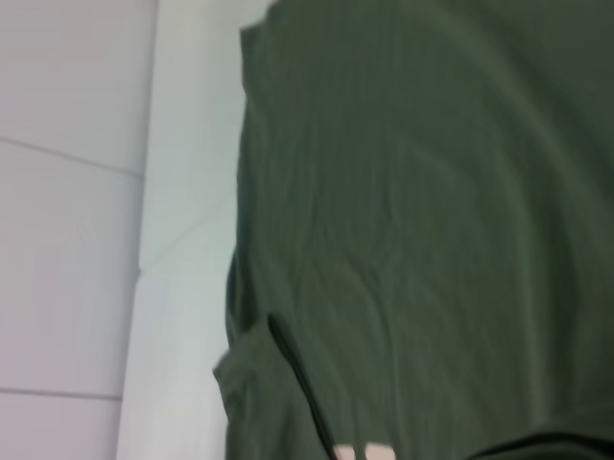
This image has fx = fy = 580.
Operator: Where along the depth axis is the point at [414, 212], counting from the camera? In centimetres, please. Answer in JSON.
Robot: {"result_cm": 39.9}
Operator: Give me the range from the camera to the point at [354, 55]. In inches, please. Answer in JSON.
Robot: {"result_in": 20.0}
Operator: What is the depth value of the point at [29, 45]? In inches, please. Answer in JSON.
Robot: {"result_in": 41.1}
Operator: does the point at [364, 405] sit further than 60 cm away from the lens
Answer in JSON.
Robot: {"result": false}
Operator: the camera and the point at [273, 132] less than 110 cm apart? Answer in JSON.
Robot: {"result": true}
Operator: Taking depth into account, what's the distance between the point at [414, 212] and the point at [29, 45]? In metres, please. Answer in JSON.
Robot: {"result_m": 0.920}
